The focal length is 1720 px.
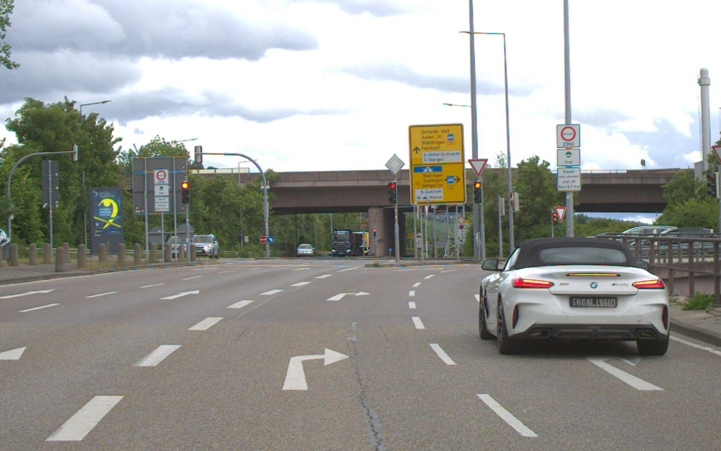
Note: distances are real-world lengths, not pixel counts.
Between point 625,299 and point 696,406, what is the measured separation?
380cm

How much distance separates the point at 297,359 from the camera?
18714 millimetres

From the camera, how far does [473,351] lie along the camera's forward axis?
19820mm

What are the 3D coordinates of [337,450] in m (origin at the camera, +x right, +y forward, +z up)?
(-0.15, 11.36, -1.48)

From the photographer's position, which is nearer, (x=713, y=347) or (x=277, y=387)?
(x=277, y=387)

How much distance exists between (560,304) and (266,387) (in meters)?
3.80

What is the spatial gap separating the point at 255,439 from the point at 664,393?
190 inches

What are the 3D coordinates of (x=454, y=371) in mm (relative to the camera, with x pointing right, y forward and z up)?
(946, 17296, -1466)

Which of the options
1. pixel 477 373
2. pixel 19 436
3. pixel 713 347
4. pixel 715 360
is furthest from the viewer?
pixel 713 347

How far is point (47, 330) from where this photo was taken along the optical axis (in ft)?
76.7

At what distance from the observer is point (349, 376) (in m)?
16.8

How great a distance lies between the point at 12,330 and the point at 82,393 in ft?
28.4

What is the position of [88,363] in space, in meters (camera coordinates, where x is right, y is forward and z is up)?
(-2.83, 17.84, -1.43)

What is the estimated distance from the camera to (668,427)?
12701 mm

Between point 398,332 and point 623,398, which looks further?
point 398,332

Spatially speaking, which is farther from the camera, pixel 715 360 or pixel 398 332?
pixel 398 332

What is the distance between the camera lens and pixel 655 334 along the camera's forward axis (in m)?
18.0

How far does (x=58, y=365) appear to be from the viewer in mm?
17728

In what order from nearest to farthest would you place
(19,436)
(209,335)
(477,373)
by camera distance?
1. (19,436)
2. (477,373)
3. (209,335)

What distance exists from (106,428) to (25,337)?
971 cm

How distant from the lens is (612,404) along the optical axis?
14.3 metres

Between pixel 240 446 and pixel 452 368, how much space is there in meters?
6.41

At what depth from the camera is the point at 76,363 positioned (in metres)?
17.9
